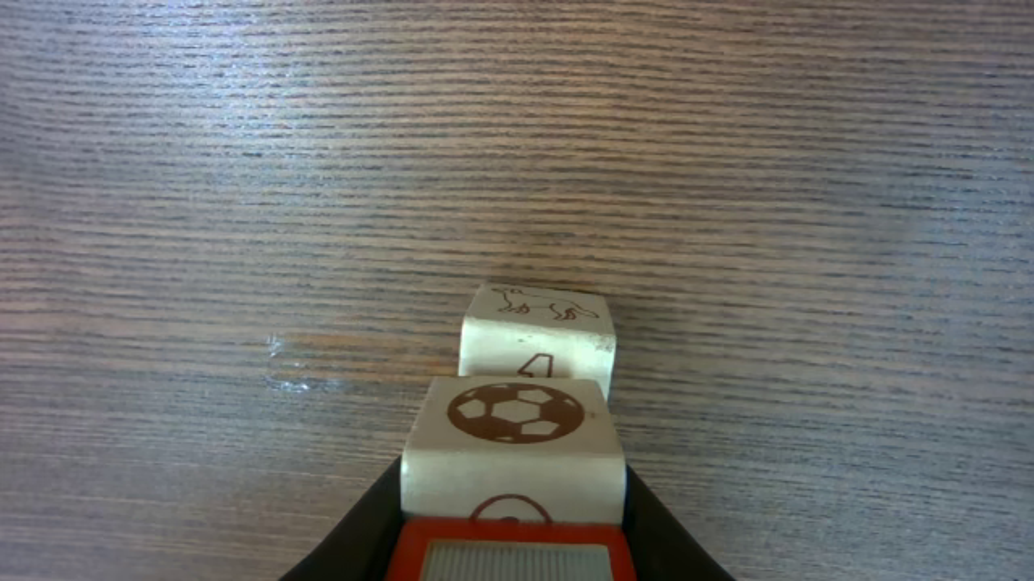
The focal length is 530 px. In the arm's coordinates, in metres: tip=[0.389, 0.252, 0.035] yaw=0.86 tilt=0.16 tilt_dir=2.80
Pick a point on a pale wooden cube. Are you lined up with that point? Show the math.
Pale wooden cube: at (511, 457)
Spot straight below the gripper: (522, 374)
Gap right in the image: about 0.001 m
Gap up in the image: about 0.017 m (as if seen from straight overhead; perspective puts the point's pixel below the landing spot)
Image right, in the arm's axes = (cos(yaw), sin(yaw)) = (cos(0.86), sin(0.86)) = (0.652, 0.758)
Image up, in the arm's axes = (-sin(yaw), cos(yaw)) = (-0.758, 0.652)
Move = gap right * image right + gap up * image up = 0.001 * (0.652, 0.758) + 0.017 * (-0.758, 0.652) = (-0.012, 0.012) m
Target = tip + move = (0.389, 0.252) + (-0.012, 0.012) = (0.377, 0.264) m
Distance to move = sqrt((-0.012)^2 + 0.012^2) = 0.017 m
Lined up (within 0.02 m)? 0.017 < 0.02, so yes
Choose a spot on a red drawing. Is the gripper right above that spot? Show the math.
Red drawing: at (522, 300)
Spot straight below the gripper: (522, 374)
Gap right in the image: about 0.000 m
Gap up in the image: about 0.025 m
Image right, in the arm's axes = (cos(yaw), sin(yaw)) = (cos(0.86), sin(0.86)) = (0.652, 0.758)
Image up, in the arm's axes = (-sin(yaw), cos(yaw)) = (-0.758, 0.652)
Move = gap right * image right + gap up * image up = 0.000 * (0.652, 0.758) + 0.025 * (-0.758, 0.652) = (-0.019, 0.016) m
Target = tip + move = (0.389, 0.252) + (-0.019, 0.016) = (0.370, 0.268) m
Distance to move = sqrt((-0.019)^2 + 0.016^2) = 0.025 m
Lined up (within 0.02 m)? 0.025 >= 0.02, so no
